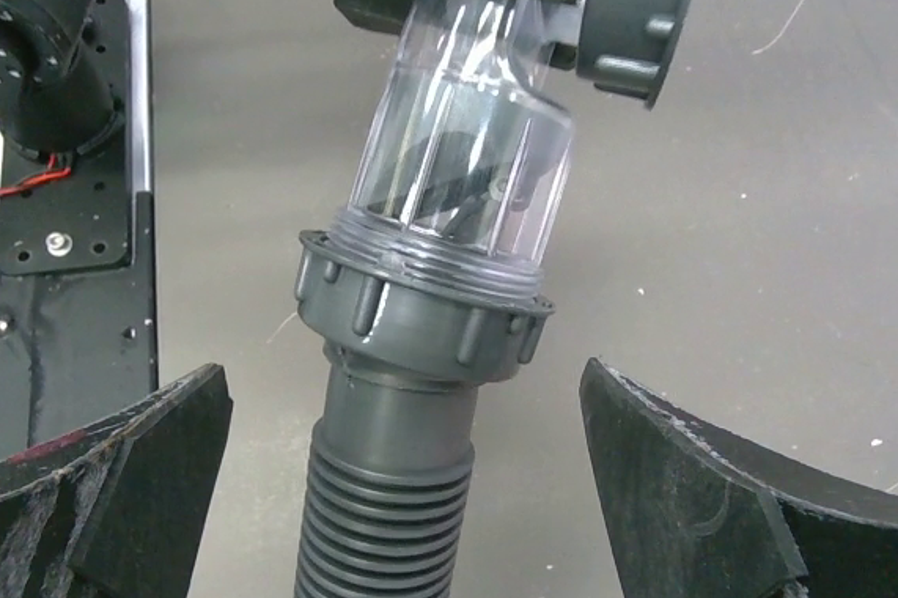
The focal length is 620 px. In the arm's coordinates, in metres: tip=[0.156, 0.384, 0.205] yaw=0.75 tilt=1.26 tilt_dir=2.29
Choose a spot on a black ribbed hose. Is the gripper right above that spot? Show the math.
Black ribbed hose: at (389, 469)
Where the gripper would land: (407, 376)
Offset right in the image ≈ -0.003 m
Offset up in the image ≈ -0.021 m
Image right, in the arm's axes = (cos(yaw), sin(yaw)) = (cos(0.75), sin(0.75)) = (0.732, 0.682)
Image up, in the arm's axes = (-sin(yaw), cos(yaw)) = (-0.682, 0.732)
Move = offset right × image right + offset up × image up = -0.003 × (0.732, 0.682) + (-0.021) × (-0.682, 0.732) = (0.012, -0.017) m
Goal = tip + move = (0.156, 0.384) + (0.012, -0.017) = (0.168, 0.367) m
Distance to move = √(0.012² + (-0.017)²) = 0.021 m
Lined up (within 0.02 m)? 0.021 ≥ 0.02, so no
